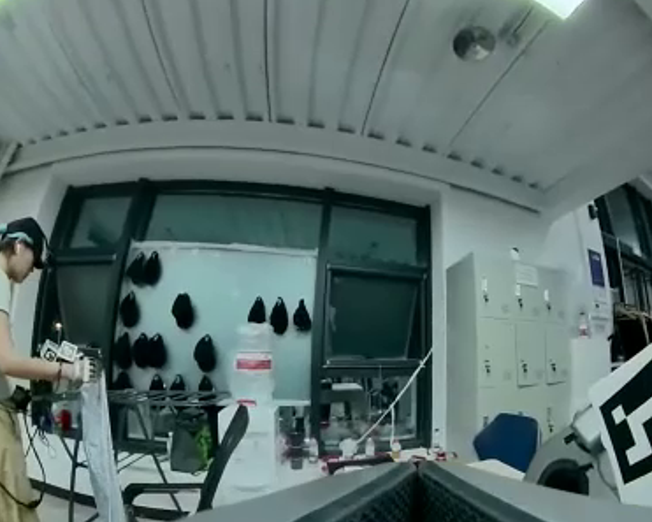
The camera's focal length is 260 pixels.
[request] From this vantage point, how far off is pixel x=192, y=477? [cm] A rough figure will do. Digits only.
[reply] 165
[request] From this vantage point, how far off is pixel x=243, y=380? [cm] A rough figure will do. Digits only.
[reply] 162
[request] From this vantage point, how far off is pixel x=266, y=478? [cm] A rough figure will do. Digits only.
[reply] 135
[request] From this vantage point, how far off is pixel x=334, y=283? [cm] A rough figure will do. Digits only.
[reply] 261
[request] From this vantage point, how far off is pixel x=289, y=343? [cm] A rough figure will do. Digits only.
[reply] 240
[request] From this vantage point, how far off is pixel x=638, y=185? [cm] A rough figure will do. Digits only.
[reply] 367
